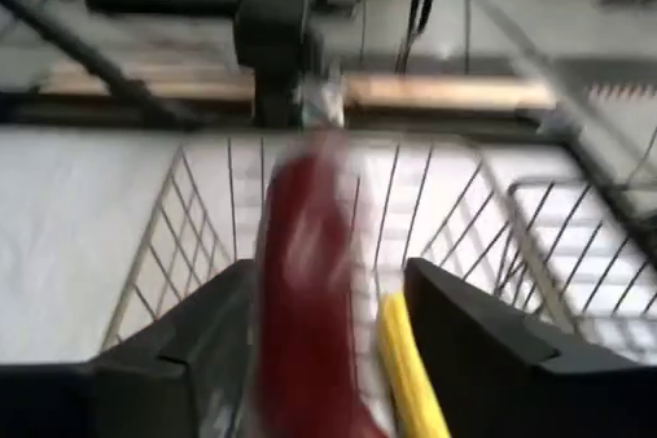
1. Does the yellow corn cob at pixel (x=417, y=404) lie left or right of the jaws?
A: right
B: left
A
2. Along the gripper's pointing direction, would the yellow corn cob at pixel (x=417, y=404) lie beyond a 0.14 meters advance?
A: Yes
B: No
B
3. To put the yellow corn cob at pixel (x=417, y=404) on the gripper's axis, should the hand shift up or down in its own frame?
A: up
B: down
B
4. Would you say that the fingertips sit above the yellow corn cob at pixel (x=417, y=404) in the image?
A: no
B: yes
B
